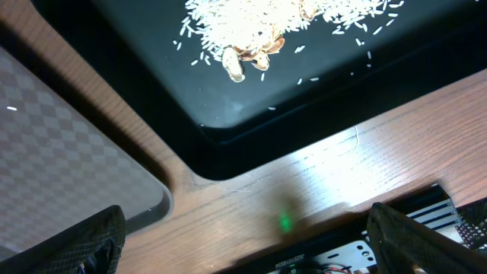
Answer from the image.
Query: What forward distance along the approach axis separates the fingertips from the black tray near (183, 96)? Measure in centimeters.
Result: 13.2 cm or so.
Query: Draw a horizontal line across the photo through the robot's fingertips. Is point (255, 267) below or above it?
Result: In the photo, point (255, 267) is below the robot's fingertips.
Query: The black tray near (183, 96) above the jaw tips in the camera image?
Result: Yes.
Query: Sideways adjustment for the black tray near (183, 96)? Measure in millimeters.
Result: It's 50 mm left.
